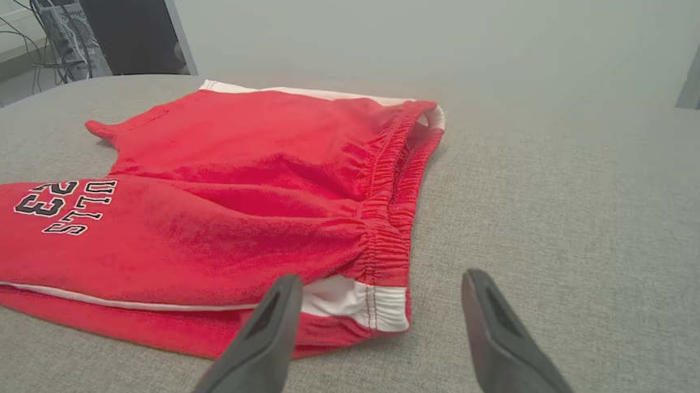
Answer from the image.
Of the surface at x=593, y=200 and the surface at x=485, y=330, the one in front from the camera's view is the surface at x=485, y=330.
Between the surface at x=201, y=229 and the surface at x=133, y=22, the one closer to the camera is the surface at x=201, y=229.
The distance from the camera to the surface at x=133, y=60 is 162.1 cm.
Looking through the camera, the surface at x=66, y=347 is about 20.6 cm away.
